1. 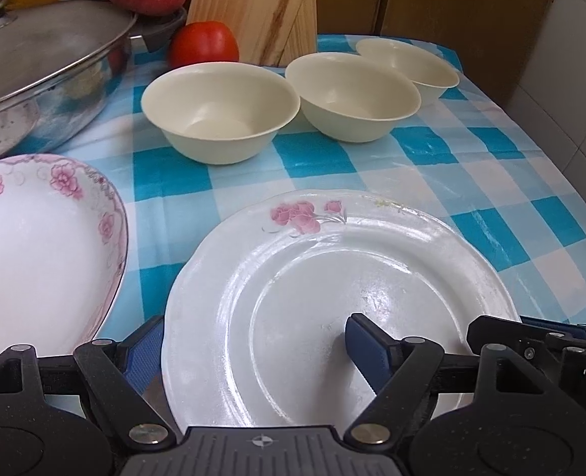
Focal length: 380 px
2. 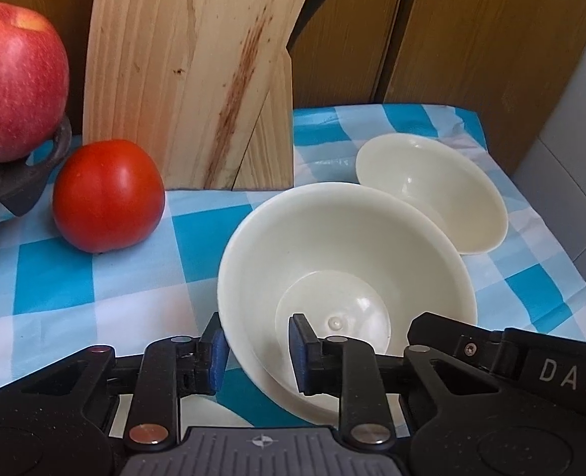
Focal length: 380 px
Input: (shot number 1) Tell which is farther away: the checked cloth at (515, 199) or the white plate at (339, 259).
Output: checked cloth
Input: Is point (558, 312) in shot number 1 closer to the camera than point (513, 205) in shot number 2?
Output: Yep
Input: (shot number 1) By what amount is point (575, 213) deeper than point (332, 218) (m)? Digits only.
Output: 0.124
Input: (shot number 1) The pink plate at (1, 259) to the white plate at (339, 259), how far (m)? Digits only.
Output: 0.204
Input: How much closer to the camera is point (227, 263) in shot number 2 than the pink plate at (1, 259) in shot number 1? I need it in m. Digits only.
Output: 0.038
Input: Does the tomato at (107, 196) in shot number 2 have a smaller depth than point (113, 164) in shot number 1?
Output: Yep
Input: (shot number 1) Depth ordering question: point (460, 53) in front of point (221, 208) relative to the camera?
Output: Nope
